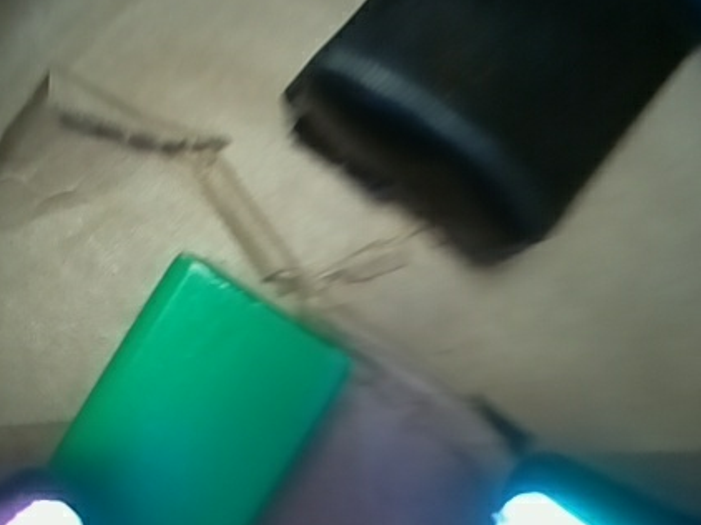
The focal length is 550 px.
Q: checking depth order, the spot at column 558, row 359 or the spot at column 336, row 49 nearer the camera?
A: spot at column 336, row 49
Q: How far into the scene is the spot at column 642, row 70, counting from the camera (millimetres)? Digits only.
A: 86
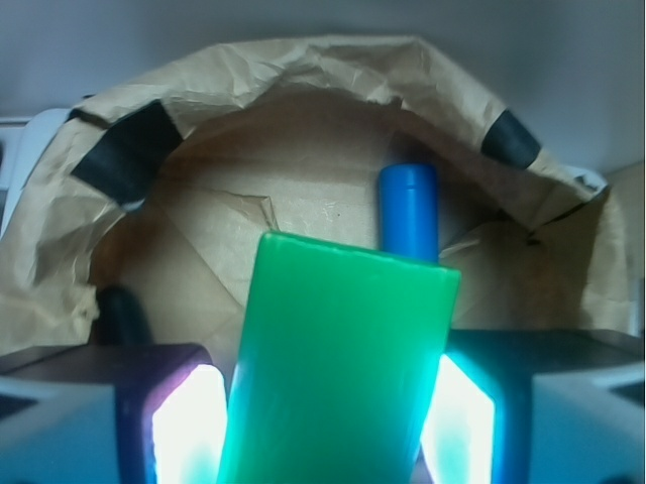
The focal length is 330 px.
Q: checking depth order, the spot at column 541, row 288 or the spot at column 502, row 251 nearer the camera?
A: spot at column 541, row 288
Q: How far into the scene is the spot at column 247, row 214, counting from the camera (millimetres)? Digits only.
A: 213
